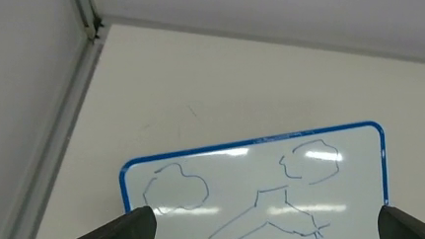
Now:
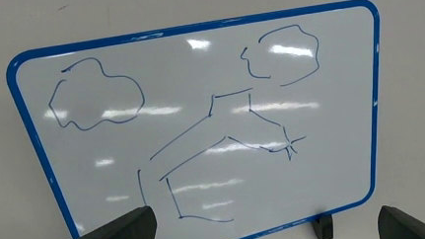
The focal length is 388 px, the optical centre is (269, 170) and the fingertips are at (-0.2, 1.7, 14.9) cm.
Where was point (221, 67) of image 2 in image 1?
[265, 170]
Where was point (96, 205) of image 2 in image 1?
out of view
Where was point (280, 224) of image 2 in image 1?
out of view
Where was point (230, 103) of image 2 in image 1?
[271, 196]
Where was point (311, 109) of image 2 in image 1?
[333, 202]
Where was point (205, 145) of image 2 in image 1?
[251, 228]
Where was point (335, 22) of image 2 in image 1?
[350, 137]
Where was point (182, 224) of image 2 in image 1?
out of view
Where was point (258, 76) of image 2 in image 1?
[292, 176]
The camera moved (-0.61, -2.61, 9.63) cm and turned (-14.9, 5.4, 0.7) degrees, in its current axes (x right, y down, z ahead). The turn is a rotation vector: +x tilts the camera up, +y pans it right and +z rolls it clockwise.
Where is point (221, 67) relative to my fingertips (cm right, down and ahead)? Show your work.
Same point in image 1: (265, 170)
Lens distortion: small
Without the rotation = (265, 170) rotated by (14.9, -5.4, -0.7) degrees = (227, 67)
Shift in x = 227 − 221 = 6 px, too small to triangulate
Estimated depth ≈ 30.9 cm
Right of the camera = (x − centre x) × depth / focal length = (221 − 269) × 30.9 / 388 = -3.8 cm
Down from the camera = (y − centre y) × depth / focal length = (67 − 170) × 30.9 / 388 = -8.2 cm
Offset = (right, down, depth) − fingertips = (-3.8, -8.2, 30.9) − (-0.2, 1.7, 14.9) = (-3.6, -9.9, 16.0) cm
Between the fingers? no
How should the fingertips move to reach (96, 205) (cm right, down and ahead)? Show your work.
Same point in image 1: out of view, so can't triangulate
Estimated depth ≈ 32.1 cm
Right of the camera = (x − centre x) × depth / focal length = (96 − 269) × 32.1 / 388 = -14.3 cm
Down from the camera = (y − centre y) × depth / focal length = (205 − 170) × 32.1 / 388 = 2.9 cm
Offset = (right, down, depth) − fingertips = (-14.3, 2.9, 32.1) − (-0.2, 1.7, 14.9) = (-14.1, 1.2, 17.2) cm
Between the fingers? no
